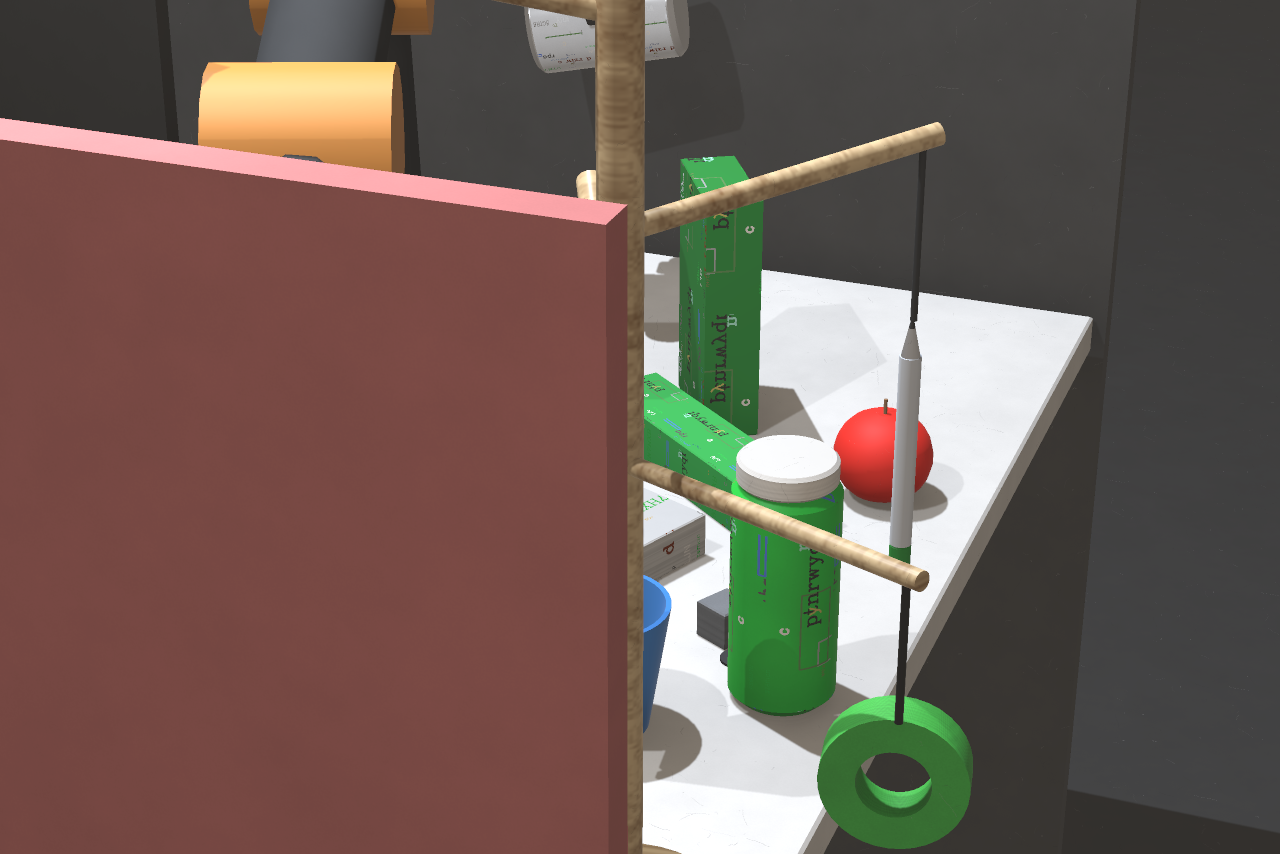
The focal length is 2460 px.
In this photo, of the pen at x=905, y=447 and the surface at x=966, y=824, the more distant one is the surface at x=966, y=824.
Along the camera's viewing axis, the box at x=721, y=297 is 5.4 feet out.
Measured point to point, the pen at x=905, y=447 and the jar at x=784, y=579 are 0.7 feet apart.
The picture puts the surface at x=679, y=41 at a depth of 5.9 feet.
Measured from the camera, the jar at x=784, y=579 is 4.4 feet away.
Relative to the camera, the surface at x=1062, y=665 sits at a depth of 6.7 feet.
